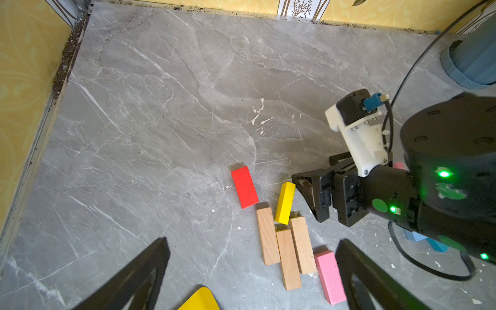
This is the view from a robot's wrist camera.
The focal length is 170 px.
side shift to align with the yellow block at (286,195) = 6.1 cm right
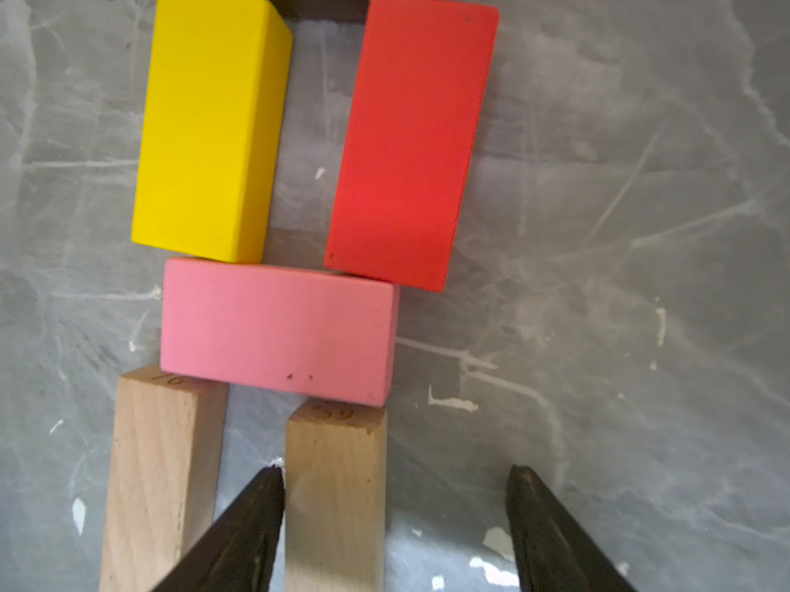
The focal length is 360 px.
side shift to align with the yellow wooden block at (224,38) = 3.9 cm left
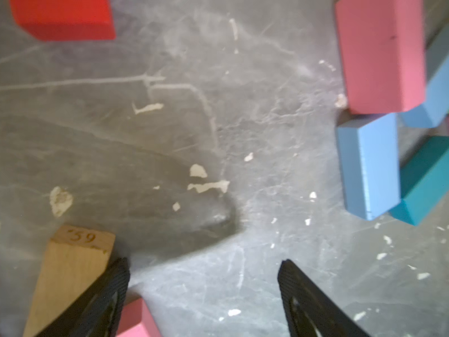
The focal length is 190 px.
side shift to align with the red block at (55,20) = 4.9 cm left
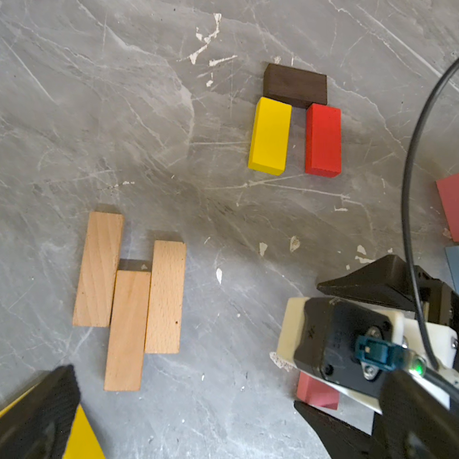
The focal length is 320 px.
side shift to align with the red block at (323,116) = 9.3 cm right
